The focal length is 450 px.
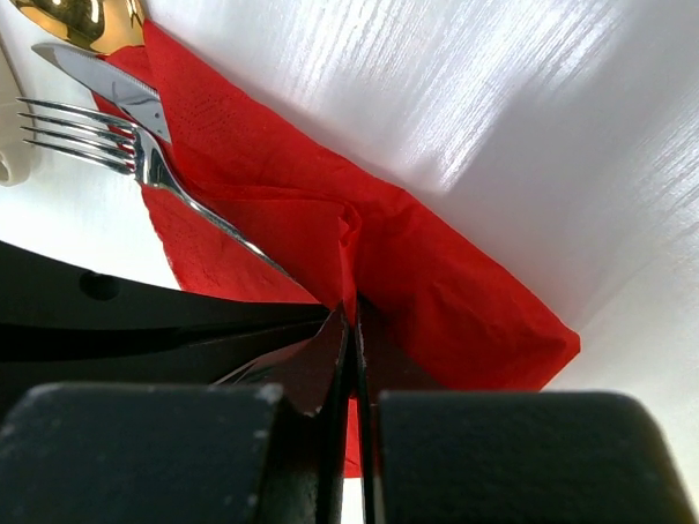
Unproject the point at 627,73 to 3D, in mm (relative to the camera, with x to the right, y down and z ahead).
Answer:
(63, -43, 99)

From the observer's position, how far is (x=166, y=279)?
228mm

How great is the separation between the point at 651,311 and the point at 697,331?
0.012 meters

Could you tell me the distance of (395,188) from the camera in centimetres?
13.9

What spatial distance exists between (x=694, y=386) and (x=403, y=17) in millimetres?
129

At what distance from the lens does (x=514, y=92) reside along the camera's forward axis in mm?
113

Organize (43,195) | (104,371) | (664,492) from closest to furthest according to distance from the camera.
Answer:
1. (664,492)
2. (104,371)
3. (43,195)

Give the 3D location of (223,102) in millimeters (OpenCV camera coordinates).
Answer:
(-43, -54, 153)

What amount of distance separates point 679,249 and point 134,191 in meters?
0.208

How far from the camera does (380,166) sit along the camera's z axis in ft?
0.462

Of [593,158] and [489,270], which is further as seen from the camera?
[489,270]

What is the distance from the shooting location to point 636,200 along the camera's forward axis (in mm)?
110

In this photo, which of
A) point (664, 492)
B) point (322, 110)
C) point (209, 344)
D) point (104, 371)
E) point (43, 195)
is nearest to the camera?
point (664, 492)

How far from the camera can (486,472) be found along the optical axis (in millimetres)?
30

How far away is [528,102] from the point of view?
0.112m

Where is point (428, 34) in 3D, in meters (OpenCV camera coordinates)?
(0.021, -0.060, 0.117)

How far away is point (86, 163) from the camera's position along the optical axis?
8.53 inches

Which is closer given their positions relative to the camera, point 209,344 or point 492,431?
point 492,431

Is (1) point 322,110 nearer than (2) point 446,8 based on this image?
No

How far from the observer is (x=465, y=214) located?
0.440ft

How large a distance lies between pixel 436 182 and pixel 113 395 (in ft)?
0.374

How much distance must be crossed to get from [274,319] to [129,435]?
0.107 m
